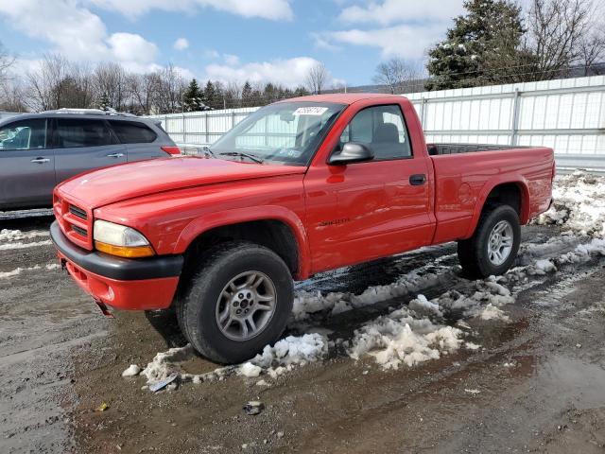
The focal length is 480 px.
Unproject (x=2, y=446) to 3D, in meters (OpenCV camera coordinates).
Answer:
(-1.55, 1.14, 2.51)

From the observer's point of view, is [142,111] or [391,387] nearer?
[391,387]

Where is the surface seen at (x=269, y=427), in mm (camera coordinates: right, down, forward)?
(-180, 1112, 2684)

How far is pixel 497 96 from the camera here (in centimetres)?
1575

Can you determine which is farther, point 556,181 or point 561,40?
point 561,40

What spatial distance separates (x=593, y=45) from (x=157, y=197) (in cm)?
3376

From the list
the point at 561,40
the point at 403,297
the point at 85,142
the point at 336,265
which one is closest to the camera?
the point at 336,265

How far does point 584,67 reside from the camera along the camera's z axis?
93.8 ft

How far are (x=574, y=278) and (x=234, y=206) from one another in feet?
13.4

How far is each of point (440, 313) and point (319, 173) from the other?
1.69 meters

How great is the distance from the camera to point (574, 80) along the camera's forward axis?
14.0m

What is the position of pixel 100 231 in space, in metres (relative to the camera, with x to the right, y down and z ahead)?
(-1.25, 0.03, 3.00)

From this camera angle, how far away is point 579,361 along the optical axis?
3486 millimetres

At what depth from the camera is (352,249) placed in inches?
151

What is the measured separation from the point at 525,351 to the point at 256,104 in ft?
87.9

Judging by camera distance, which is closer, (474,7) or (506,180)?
(506,180)

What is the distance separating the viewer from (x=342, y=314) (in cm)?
423

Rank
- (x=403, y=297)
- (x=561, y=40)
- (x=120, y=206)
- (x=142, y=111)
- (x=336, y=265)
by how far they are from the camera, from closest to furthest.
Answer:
(x=120, y=206), (x=336, y=265), (x=403, y=297), (x=561, y=40), (x=142, y=111)

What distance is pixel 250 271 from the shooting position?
3289 mm

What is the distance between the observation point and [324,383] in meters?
3.13

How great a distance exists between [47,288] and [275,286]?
2819 millimetres

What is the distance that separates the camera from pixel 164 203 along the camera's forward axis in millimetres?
2982

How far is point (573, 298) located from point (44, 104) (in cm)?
5568
